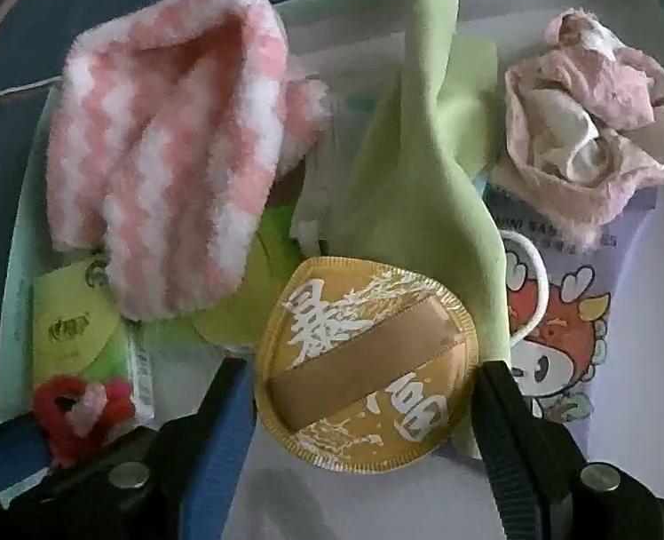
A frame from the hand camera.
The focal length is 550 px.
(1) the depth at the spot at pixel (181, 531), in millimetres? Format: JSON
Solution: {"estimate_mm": 70}
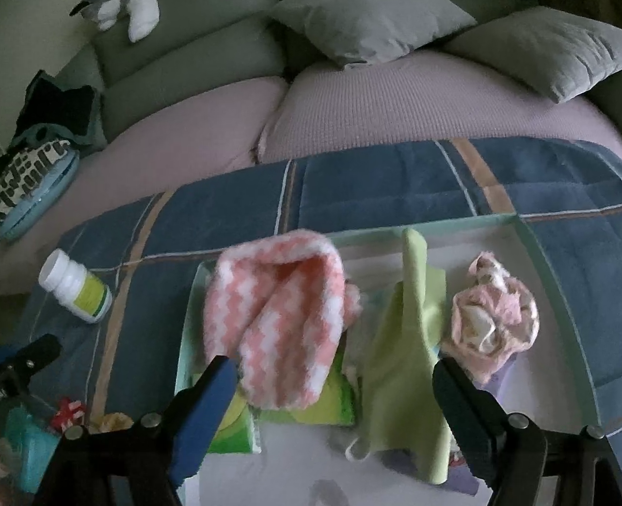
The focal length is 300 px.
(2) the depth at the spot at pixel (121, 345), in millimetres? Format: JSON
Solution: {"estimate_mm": 267}
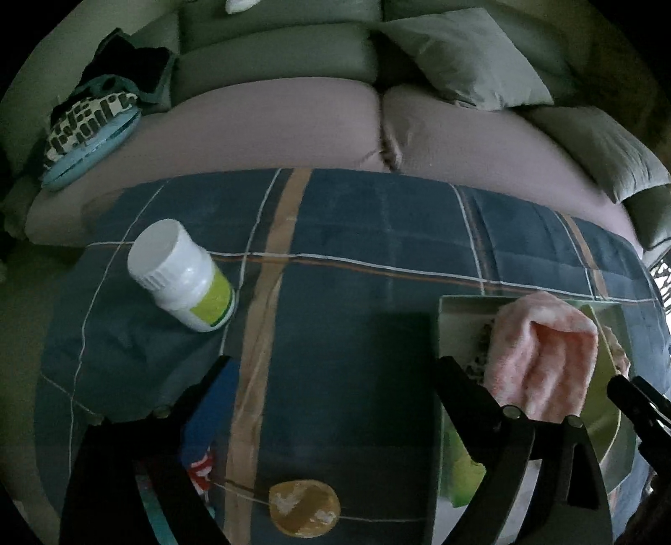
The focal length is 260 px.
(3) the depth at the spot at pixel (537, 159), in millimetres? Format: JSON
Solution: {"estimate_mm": 352}
